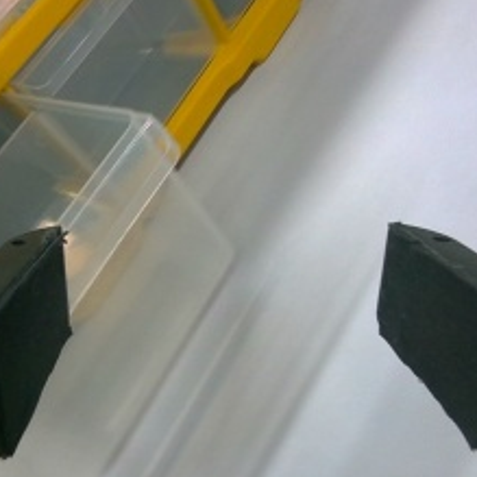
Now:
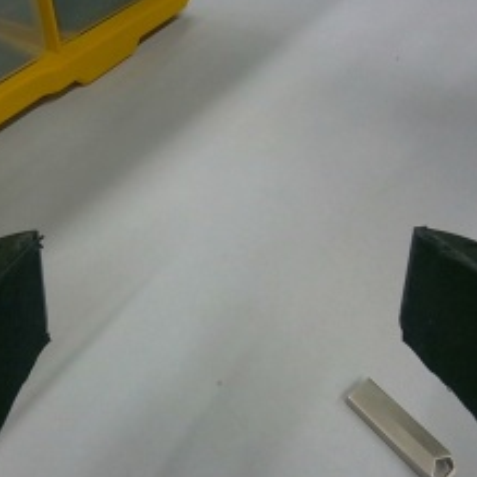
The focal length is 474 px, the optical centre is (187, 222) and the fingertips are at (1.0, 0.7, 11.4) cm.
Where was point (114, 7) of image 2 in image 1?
out of view
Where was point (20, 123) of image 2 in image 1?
[217, 119]
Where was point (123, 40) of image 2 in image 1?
[286, 0]
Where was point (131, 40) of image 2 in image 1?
out of view
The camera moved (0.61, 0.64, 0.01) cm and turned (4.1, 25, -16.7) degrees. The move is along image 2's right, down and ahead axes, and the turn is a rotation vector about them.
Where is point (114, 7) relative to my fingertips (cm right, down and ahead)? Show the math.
In image 1: out of view, so can't triangulate
Depth by eye ≈ 31.5 cm
Right of the camera = (x - centre x) · depth / focal length = (114 - 187) · 31.5 / 474 = -4.9 cm
Down from the camera = (y - centre y) · depth / focal length = (7 - 222) · 31.5 / 474 = -14.3 cm
Offset = (right, down, depth) - fingertips = (-4.9, -14.3, 31.5) - (1.0, 0.7, 11.4) = (-5.9, -15.0, 20.1) cm
Between the fingers? no
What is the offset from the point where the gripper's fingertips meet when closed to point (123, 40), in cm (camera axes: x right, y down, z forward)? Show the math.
In image 1: (286, 0)
Lens distortion: small
Corrected for the turn = (286, 0) rotated by (-4.1, -25, 16.7) degrees = (132, 50)
Shift in y = 50 - 40 = 10 px
Pixels from centre = 50 - 222 = -172 px
Depth = (focal length · move down - pixels from centre · move ahead) / shift = (474 · 0.64 - (-172) · 0.01) / 10 = (303.36 - (-1.72)) / 10 = 305.08 / 10 = 30.5 cm
Right of the camera = (x - centre x) · depth / focal length = (123 - 187) · 30.5 / 474 = -4.1 cm
Down from the camera = (y - centre y) · depth / focal length = (40 - 222) · 30.5 / 474 = -11.7 cm
Offset = (right, down, depth) - fingertips = (-4.1, -11.7, 30.5) - (1.0, 0.7, 11.4) = (-5.1, -12.4, 19.1) cm
Between the fingers? no
